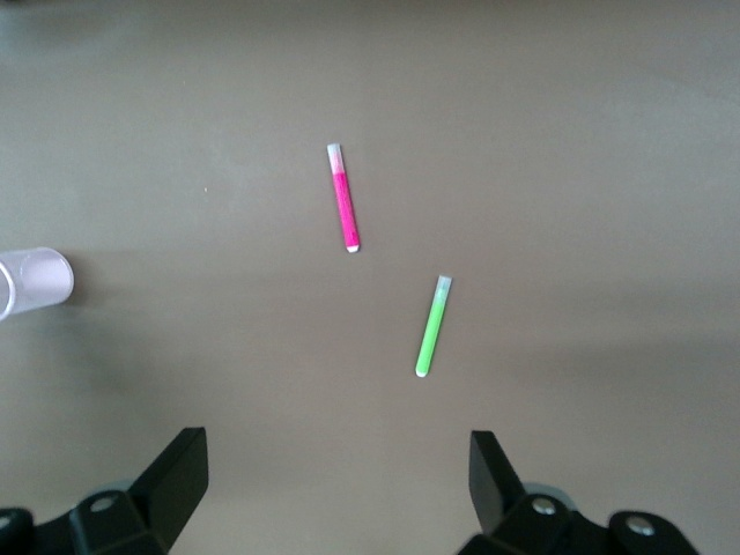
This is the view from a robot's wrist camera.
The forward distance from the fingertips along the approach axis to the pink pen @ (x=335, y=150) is 40.6 centimeters.
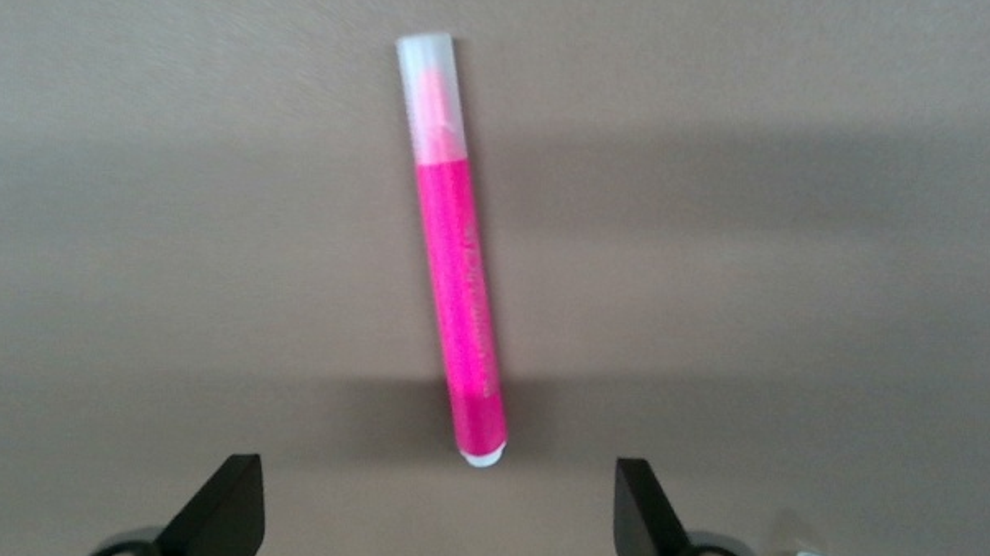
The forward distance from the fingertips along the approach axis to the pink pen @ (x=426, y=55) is 2.7 centimeters.
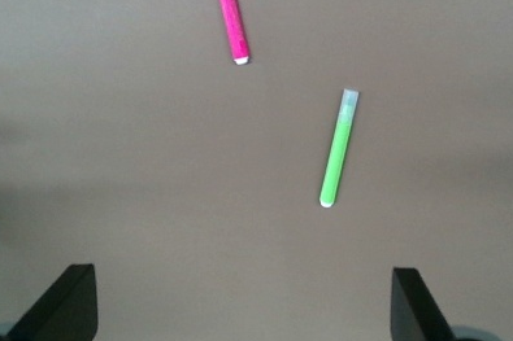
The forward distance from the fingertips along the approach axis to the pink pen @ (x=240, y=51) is 37.5 centimeters.
